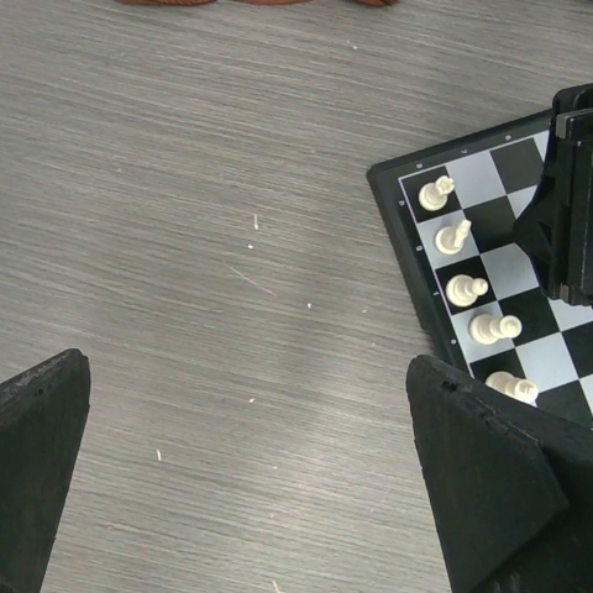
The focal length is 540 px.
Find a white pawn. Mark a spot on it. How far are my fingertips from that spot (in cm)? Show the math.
Where the fingertips would meet: at (246, 363), depth ~ 14.9 cm
White pawn: at (493, 328), depth ~ 32.9 cm
Ahead = object depth - fingertip depth = 32.9 - 14.9 = 18.0 cm
Right of the fingertips ~ 15.0 cm
Down from the fingertips ~ 0.0 cm
Total distance = sqrt(ahead**2 + right**2 + down**2) = sqrt(18.0**2 + 15.0**2 + 0.0**2) = 23.4 cm
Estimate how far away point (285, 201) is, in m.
0.365
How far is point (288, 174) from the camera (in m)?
0.367
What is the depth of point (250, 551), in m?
0.340
